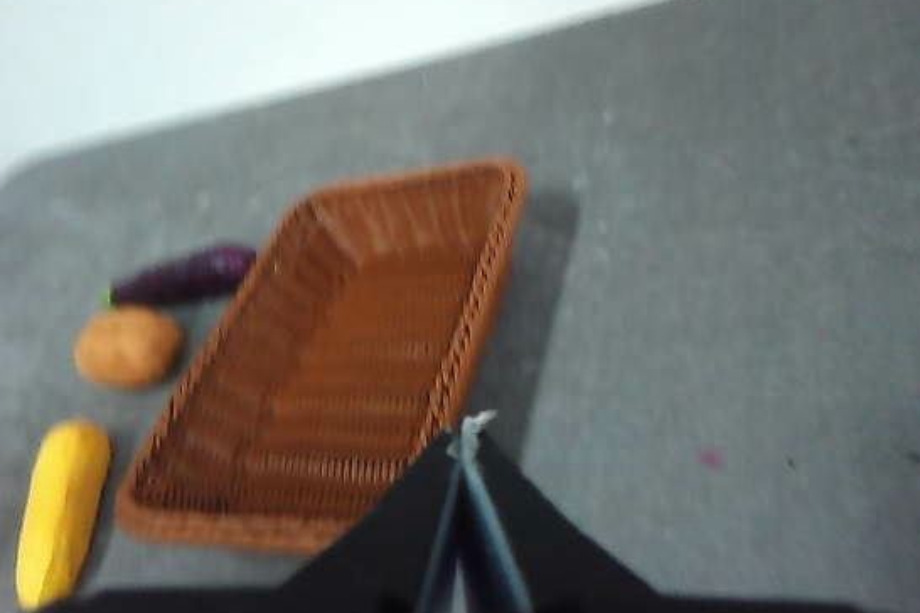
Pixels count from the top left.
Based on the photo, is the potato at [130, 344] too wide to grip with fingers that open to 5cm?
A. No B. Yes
B. Yes
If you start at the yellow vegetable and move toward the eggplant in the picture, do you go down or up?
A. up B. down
A. up
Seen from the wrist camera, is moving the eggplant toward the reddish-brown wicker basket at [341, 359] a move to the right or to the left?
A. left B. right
B. right
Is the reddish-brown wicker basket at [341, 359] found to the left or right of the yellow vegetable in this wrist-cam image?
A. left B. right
B. right
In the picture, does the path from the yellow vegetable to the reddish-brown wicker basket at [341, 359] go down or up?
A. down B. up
B. up
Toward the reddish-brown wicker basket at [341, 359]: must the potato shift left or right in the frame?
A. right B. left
A. right
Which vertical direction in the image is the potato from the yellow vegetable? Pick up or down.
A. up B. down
A. up
